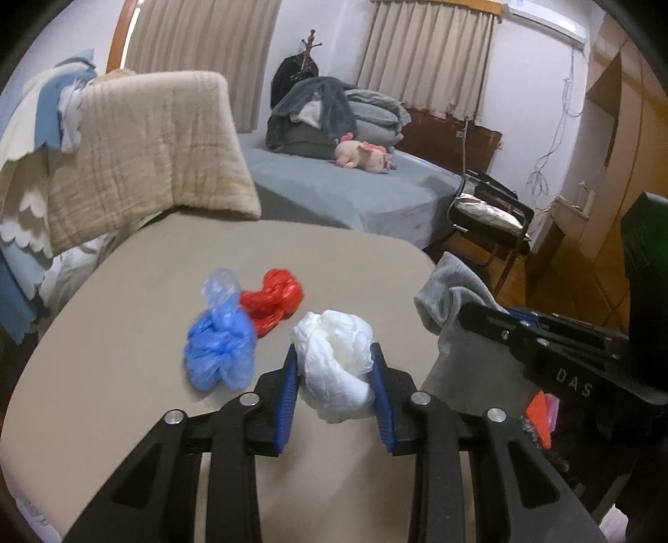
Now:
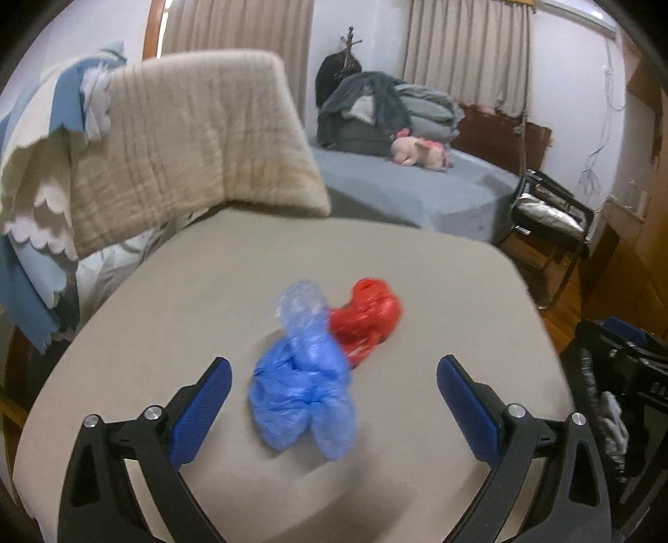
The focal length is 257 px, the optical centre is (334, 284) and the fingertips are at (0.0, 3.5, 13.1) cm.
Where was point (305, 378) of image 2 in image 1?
[220, 336]
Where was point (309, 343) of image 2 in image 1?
[225, 313]
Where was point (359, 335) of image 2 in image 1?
[267, 311]
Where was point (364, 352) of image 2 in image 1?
[270, 324]
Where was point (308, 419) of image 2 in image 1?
[219, 363]
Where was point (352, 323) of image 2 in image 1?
[260, 302]
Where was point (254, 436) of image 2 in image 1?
[187, 383]
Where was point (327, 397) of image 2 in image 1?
[235, 350]
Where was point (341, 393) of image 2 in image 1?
[246, 348]
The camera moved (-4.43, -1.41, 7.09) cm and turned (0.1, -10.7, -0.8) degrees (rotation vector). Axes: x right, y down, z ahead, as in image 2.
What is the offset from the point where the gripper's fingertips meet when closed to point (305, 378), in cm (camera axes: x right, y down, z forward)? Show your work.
In image 1: (220, 336)
Lens distortion: small
Without the rotation = (220, 336) rotated by (-0.1, 10.7, 0.8) degrees = (273, 332)
Disparity in y = 332 − 378 = -46 px
Pixels from centre = 332 − 284 = 48 px
Depth = (focal length × move down − pixels from centre × move ahead) / disparity = (257 × (-1.41) − 48 × 7.09) / (-46) = (-362.37 − 340.32) / (-46) = -702.69 / (-46) = 15.3 cm
Right of the camera ≈ -1.8 cm
Down from the camera ≈ 5.9 cm
From the fingertips = (right, down, depth) − fingertips = (-1.8, 5.9, 15.3) − (0.0, 3.5, 13.1) = (-1.8, 2.4, 2.2) cm
Between the fingers? no
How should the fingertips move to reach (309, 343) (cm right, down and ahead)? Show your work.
In image 1: (225, 313)
Lens distortion: too large to triangulate
Depth by eye ≈ 17.6 cm
Right of the camera = (x − centre x) × depth / focal length = (309 − 334) × 17.6 / 257 = -1.7 cm
Down from the camera = (y − centre y) × depth / focal length = (343 − 284) × 17.6 / 257 = 4.0 cm
From the fingertips = (right, down, depth) − fingertips = (-1.7, 4.0, 17.6) − (0.0, 3.5, 13.1) = (-1.7, 0.5, 4.5) cm
Between the fingers? no
